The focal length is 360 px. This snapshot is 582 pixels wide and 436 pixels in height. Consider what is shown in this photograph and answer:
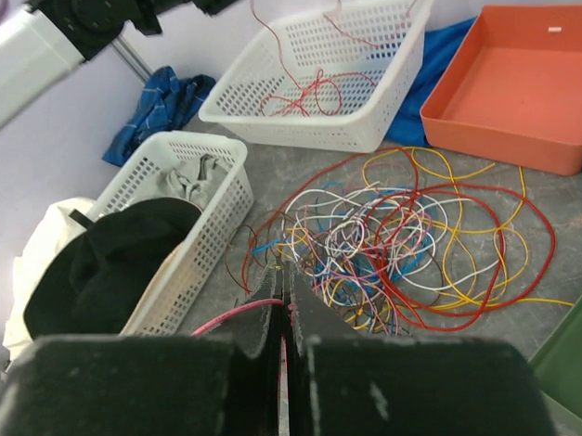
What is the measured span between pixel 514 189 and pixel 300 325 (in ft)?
1.417

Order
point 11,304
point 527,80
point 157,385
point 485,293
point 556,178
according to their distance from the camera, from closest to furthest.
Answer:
1. point 157,385
2. point 485,293
3. point 556,178
4. point 527,80
5. point 11,304

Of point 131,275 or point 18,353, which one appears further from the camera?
point 18,353

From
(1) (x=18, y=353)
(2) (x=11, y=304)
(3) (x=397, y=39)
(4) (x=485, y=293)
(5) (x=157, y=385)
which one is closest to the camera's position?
(5) (x=157, y=385)

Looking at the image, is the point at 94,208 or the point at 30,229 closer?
the point at 94,208

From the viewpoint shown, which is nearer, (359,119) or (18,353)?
(359,119)

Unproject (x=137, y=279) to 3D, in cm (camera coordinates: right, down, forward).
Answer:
(-18.6, 7.5, 43.8)

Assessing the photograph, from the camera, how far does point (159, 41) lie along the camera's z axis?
2.769 feet

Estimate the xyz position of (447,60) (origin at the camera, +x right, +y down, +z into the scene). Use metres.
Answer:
(0.238, -0.239, 0.549)

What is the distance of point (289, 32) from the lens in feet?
2.258

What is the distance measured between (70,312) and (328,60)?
601mm

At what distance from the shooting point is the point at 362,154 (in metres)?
0.552

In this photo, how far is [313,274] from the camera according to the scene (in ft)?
1.529

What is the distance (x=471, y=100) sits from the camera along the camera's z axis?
51.0 centimetres

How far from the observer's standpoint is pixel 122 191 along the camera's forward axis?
0.632m

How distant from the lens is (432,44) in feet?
1.885

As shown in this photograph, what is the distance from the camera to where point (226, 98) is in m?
0.663

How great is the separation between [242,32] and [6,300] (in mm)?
727

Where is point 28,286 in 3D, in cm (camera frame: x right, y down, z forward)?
(-49.8, 12.9, 67.7)

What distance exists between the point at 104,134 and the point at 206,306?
1.907 feet

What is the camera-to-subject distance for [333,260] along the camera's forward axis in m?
0.454

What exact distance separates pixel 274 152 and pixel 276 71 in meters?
0.192

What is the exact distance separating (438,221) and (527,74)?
0.250m
